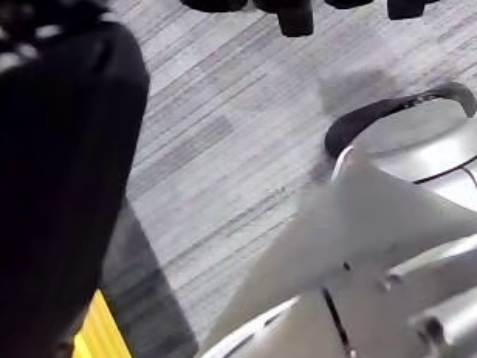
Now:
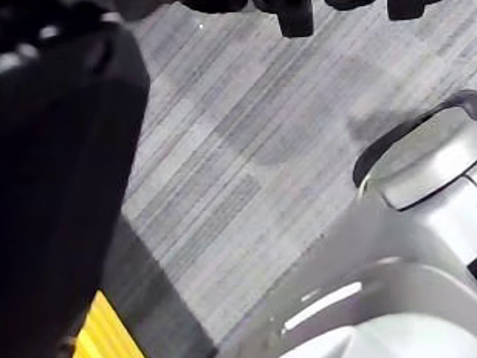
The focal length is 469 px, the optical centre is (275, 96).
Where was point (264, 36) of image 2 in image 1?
out of view
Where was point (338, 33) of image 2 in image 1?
out of view
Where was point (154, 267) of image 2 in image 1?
hidden
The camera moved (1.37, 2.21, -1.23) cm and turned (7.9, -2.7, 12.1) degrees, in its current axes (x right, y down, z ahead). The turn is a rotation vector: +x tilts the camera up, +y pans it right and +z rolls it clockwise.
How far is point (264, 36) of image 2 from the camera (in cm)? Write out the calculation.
Match in image 1: out of view, so can't triangulate
Depth by eye ≈ 68.5 cm
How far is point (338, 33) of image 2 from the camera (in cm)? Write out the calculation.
Match in image 1: out of view, so can't triangulate
Depth by eye ≈ 65.1 cm
